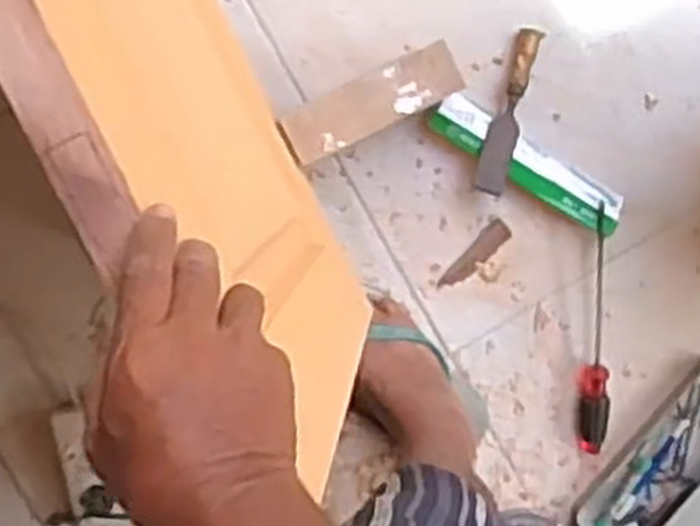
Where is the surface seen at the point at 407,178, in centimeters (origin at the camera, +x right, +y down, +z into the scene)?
(7.0, -10.0, 122.3)

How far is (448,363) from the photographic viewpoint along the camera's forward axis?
1.252 m

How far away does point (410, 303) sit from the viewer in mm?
1254

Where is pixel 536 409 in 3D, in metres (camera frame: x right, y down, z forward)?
(0.229, 0.176, 1.273)

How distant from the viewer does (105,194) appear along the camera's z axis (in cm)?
55.3

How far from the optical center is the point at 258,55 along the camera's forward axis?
3.905ft

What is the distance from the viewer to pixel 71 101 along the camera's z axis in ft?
1.813

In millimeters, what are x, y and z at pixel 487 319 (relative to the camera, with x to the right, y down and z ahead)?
(167, 67, 1260)

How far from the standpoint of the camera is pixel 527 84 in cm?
119.6

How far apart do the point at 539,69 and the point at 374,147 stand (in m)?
0.216

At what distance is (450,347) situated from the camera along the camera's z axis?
4.137ft

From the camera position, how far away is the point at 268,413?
1.722 feet

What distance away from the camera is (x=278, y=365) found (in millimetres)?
530
